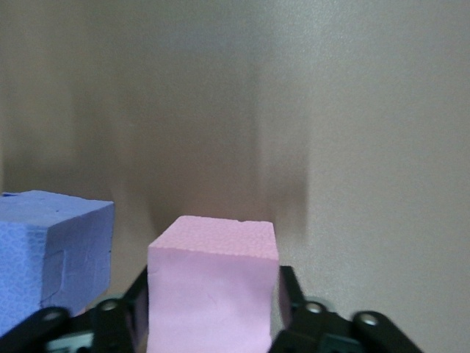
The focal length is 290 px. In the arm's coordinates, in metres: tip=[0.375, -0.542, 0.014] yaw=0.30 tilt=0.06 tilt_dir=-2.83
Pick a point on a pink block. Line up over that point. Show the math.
Pink block: at (213, 266)
Where the gripper would land: (219, 287)
Gap right in the picture ≈ 0.003 m
Gap up in the picture ≈ 0.029 m
Picture right, in the arm's axes = (cos(yaw), sin(yaw)) = (cos(0.30), sin(0.30)) = (0.955, 0.296)
Picture up, in the arm's axes = (-sin(yaw), cos(yaw)) = (-0.296, 0.955)
Move = gap right × picture right + gap up × picture up = 0.003 × (0.955, 0.296) + 0.029 × (-0.296, 0.955) = (-0.006, 0.029) m
Target = tip + move = (0.375, -0.542) + (-0.006, 0.029) = (0.369, -0.513) m
Length of the move = √((-0.006)² + 0.029²) = 0.030 m
Lined up before moving (within 0.02 m)? 0.030 ≥ 0.02, so no
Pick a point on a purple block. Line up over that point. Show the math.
Purple block: at (56, 235)
Where the gripper would land: (219, 287)
Gap right in the picture ≈ -0.073 m
Gap up in the picture ≈ 0.039 m
Picture right, in the arm's axes = (cos(yaw), sin(yaw)) = (cos(0.30), sin(0.30)) = (0.955, 0.296)
Picture up, in the arm's axes = (-sin(yaw), cos(yaw)) = (-0.296, 0.955)
Move = gap right × picture right + gap up × picture up = -0.073 × (0.955, 0.296) + 0.039 × (-0.296, 0.955) = (-0.081, 0.016) m
Target = tip + move = (0.375, -0.542) + (-0.081, 0.016) = (0.294, -0.526) m
Length of the move = √((-0.081)² + 0.016²) = 0.083 m
Lined up before moving (within 0.02 m)? 0.083 ≥ 0.02, so no
